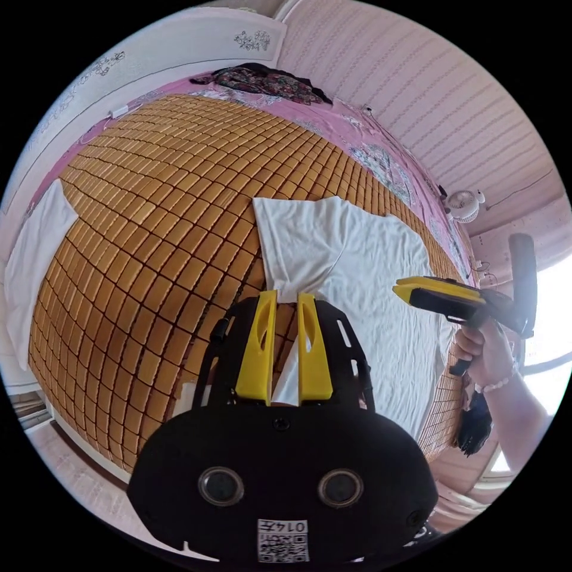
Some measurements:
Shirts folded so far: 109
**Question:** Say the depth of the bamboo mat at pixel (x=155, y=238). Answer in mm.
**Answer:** 177 millimeters.

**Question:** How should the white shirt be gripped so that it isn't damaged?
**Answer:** Gently, by an edge, without yanking

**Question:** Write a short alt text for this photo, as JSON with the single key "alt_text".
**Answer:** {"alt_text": "Fisheye view of grippers with yellow fingers working over a white garment on a bed"}

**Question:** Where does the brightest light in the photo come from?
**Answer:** The window on the right

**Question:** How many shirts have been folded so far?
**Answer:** So far, 109 shirts have been folded.

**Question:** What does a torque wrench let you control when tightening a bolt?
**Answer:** How much turning force is applied

